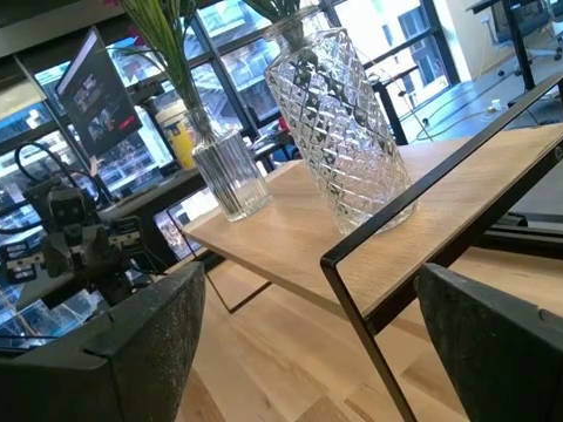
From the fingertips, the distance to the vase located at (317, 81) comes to 15 centimetres.
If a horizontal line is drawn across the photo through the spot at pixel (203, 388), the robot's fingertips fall above it.
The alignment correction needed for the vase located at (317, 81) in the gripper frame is 1 centimetre to the right and 5 centimetres up.
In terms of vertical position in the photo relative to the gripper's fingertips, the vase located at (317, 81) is further up.
